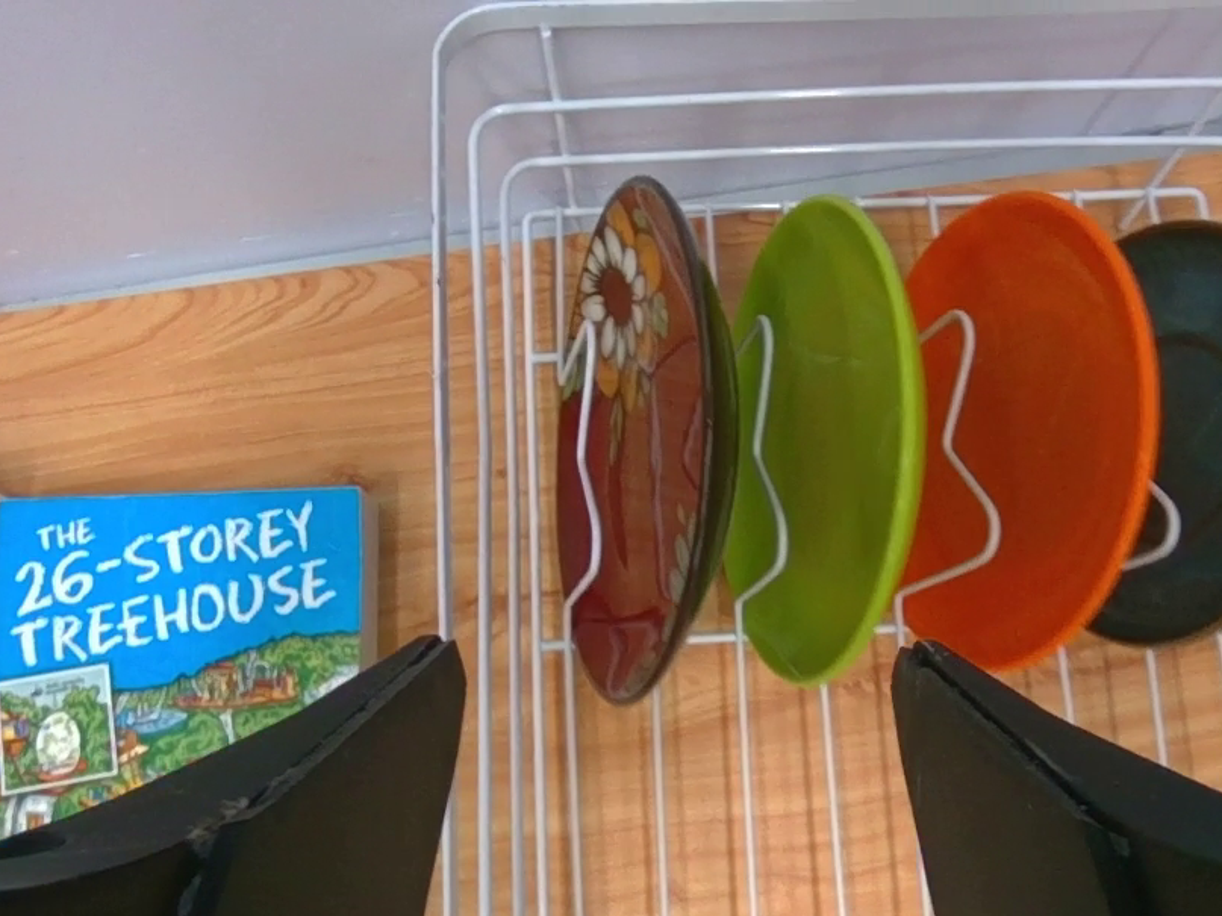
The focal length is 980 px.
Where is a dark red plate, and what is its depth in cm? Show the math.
Location: (662, 441)
Endpoints: (650, 179), (658, 678)
Apparent size = √((658 − 650)² + (678 − 179)²) = 499 px
Actual size ≈ 13.9 cm
Distance from the camera = focal length × actual size / apparent size = 980 × 13.9 / 499 = 27.3 cm
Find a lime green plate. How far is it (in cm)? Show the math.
Location: (844, 429)
Endpoints: (817, 684), (837, 197)
Apparent size = √((837 − 817)² + (684 − 197)²) = 487 px
Actual size ≈ 14.1 cm
Distance from the camera = focal length × actual size / apparent size = 980 × 14.1 / 487 = 28.4 cm
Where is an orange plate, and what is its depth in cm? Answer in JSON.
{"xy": [1025, 267], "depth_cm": 29.5}
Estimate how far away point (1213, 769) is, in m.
0.378
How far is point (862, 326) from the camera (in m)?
0.265
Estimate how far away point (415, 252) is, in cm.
39.4
